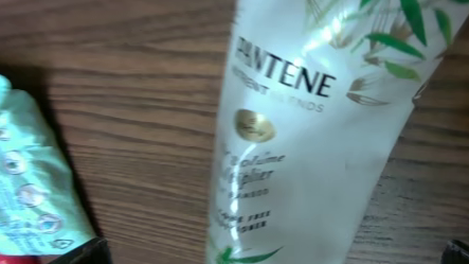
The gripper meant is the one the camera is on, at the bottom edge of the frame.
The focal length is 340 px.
From the fingertips, the distance to the green packet at x=10, y=207 comes to 6 inches.
